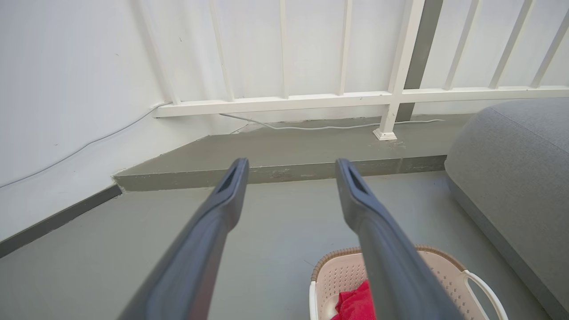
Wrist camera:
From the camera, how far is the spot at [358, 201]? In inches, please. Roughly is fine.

approximately 3 inches

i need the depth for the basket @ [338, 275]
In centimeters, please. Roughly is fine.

approximately 44 centimeters

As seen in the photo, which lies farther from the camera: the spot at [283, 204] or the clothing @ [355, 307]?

the spot at [283, 204]

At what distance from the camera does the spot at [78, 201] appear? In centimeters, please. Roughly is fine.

approximately 67 centimeters

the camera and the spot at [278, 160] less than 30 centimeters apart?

no

